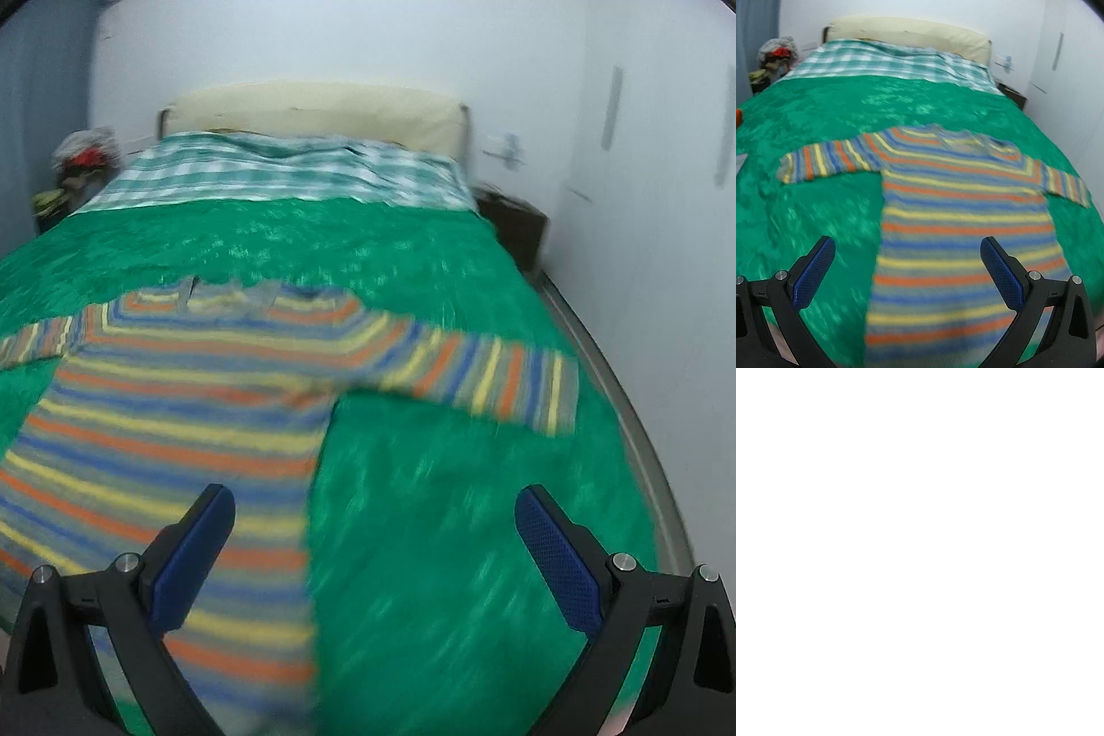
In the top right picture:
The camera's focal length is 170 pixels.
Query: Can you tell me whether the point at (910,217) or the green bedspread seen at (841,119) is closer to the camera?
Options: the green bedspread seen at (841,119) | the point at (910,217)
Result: the point at (910,217)
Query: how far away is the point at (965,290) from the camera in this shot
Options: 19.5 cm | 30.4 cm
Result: 19.5 cm
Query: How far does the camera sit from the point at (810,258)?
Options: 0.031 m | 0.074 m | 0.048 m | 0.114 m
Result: 0.074 m
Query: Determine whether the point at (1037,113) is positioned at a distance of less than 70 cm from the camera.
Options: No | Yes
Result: No
